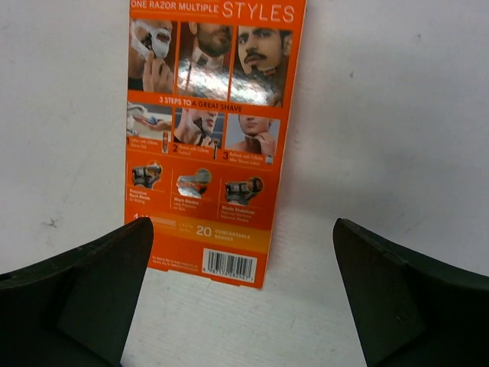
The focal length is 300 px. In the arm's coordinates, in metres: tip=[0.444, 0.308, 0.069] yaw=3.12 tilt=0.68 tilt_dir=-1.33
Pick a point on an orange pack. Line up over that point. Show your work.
Orange pack: pixel (212, 63)
Spot straight below the gripper: (248, 202)
Offset right in the image ≈ -0.022 m
Offset up in the image ≈ 0.080 m
Image right, in the arm's axes = (cos(yaw), sin(yaw)) = (cos(3.12), sin(3.12)) = (-1.000, 0.022)
Image up, in the arm's axes = (-sin(yaw), cos(yaw)) = (-0.022, -1.000)
Move = offset right × image right + offset up × image up = -0.022 × (-1.000, 0.022) + 0.080 × (-0.022, -1.000) = (0.020, -0.080) m
Target = tip + move = (0.444, 0.308) + (0.020, -0.080) = (0.464, 0.228) m
Length of the move = √(0.020² + (-0.080)²) = 0.082 m
Lined up before the move (within 0.02 m)? 0.082 ≥ 0.02, so no
